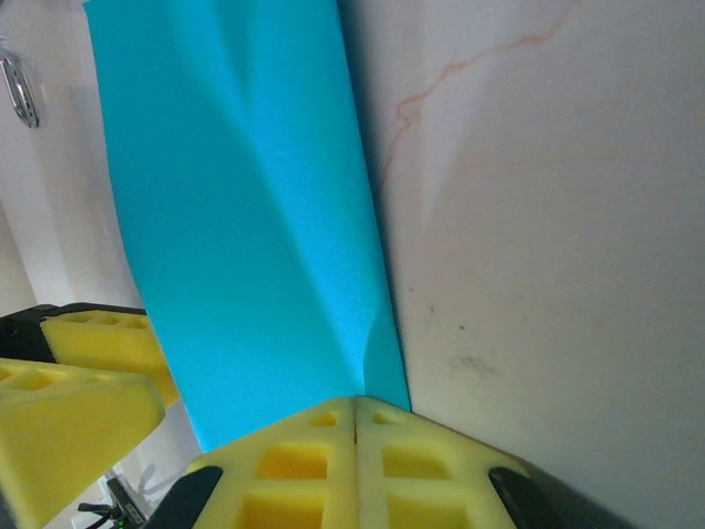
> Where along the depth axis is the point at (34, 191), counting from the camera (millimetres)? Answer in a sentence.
The estimated depth of the point at (34, 191) from the camera is 343 mm.
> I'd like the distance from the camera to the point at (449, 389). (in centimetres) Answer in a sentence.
The estimated depth of the point at (449, 389) from the camera is 7.3 cm.
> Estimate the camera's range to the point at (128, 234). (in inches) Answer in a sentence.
The distance between the lens and the point at (128, 234) is 5.3 in.
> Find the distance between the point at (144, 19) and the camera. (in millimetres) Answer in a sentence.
The depth of the point at (144, 19) is 101 mm.
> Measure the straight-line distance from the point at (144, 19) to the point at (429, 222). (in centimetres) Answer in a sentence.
The direct distance between the point at (144, 19) and the point at (429, 222) works out to 8.6 cm.
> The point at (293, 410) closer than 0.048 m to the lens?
no
